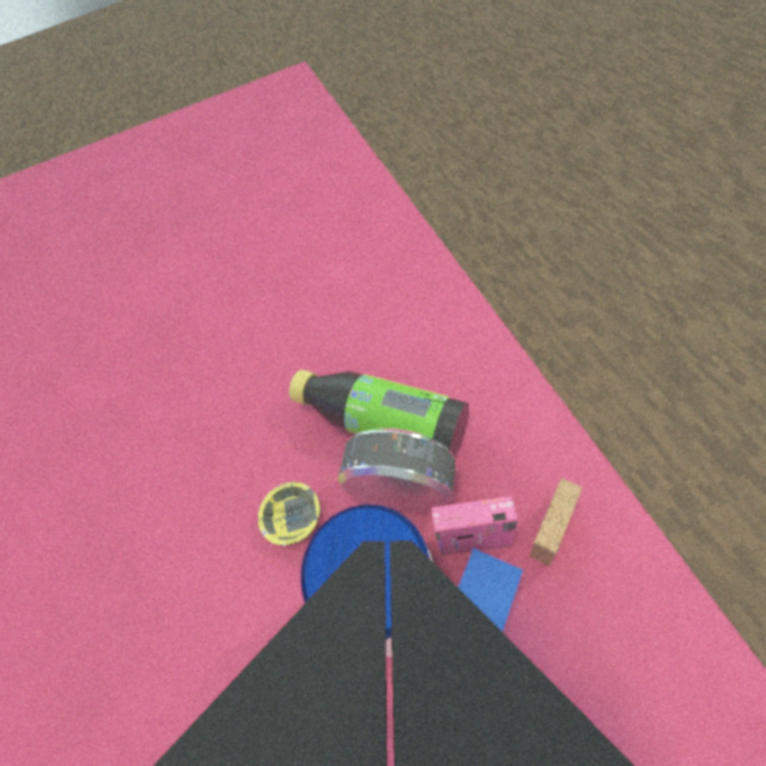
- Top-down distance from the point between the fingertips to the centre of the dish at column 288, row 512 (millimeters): 162
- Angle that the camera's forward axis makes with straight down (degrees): 34
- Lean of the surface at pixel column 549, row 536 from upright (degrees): 90
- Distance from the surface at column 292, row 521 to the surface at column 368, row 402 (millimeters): 117
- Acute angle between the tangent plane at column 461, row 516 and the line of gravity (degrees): 90
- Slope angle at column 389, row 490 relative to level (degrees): 90
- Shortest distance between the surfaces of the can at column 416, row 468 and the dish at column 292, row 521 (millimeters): 31
